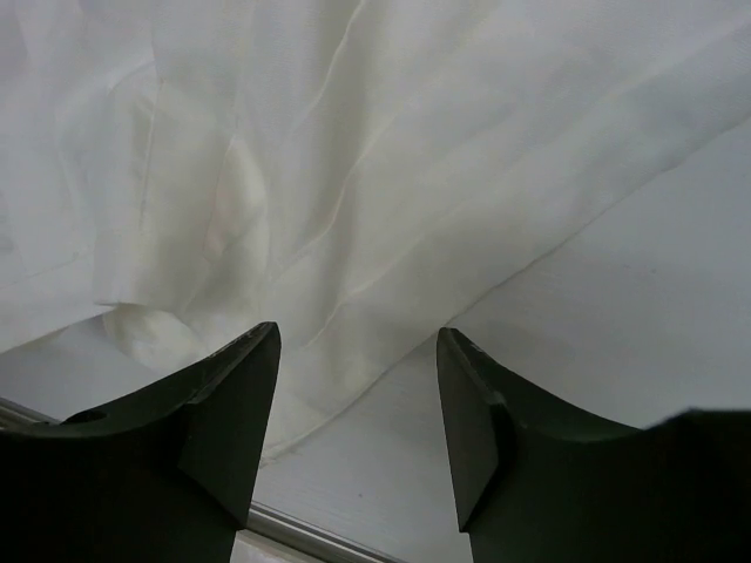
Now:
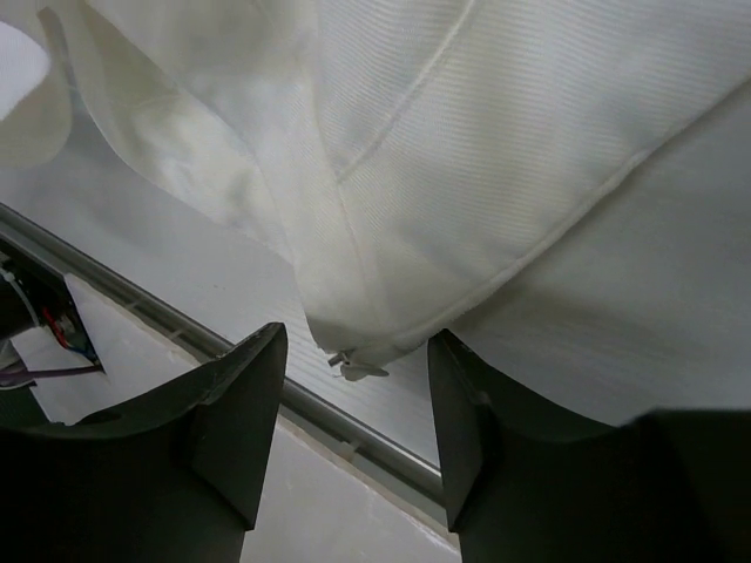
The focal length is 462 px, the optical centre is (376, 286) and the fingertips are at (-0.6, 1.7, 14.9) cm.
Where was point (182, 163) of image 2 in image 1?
[148, 344]
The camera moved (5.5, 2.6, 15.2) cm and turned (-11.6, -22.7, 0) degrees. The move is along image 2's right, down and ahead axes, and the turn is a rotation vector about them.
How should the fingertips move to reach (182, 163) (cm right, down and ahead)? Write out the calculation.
In image 1: (148, 344)
Lens distortion: small
With the camera's turn undone = (148, 344) rotated by (11.6, 22.7, 0) degrees = (348, 248)
Disparity in x = 348 − 182 = 166 px
Pixels from centre = 348 − 376 = -28 px
Depth = (focal length × move right − pixels from centre × move ahead) / disparity = (462 × 5.5 − (-28) × 15.2) / 166 = (2541 − (-425.6)) / 166 = 2966.6 / 166 = 17.9 cm
Right of the camera = (x − centre x) × depth / focal length = (182 − 376) × 17.9 / 462 = -7.5 cm
Down from the camera = (y − centre y) × depth / focal length = (163 − 286) × 17.9 / 462 = -4.8 cm
Offset = (right, down, depth) − fingertips = (-7.5, -4.8, 17.9) − (-0.6, 1.7, 14.9) = (-6.9, -6.5, 3.0) cm
Between the fingers? no
